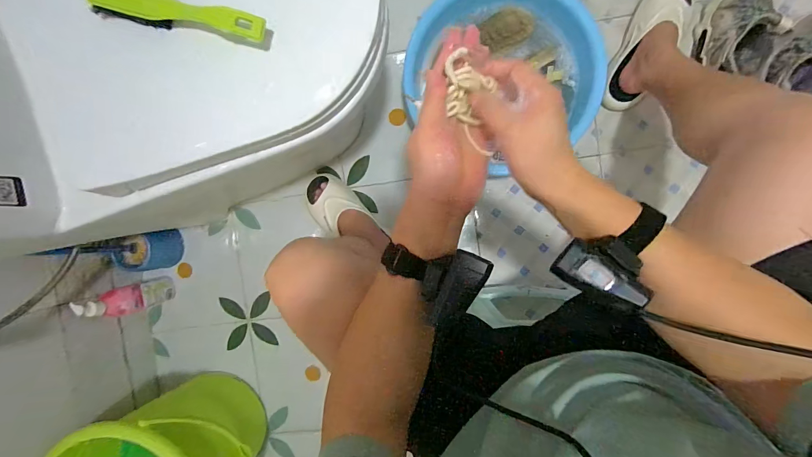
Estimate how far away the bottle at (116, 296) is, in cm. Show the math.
Edges: (73, 313), (175, 287)
True size: about 24.1 cm
Size in pixels = sqrt((175 - 73)^2 + (313 - 287)^2) = 105 px
Focal length: about 350 px
Distance from the camera = focal length * true size / size in pixels = 350 * 24.1 / 105 = 80.3 cm
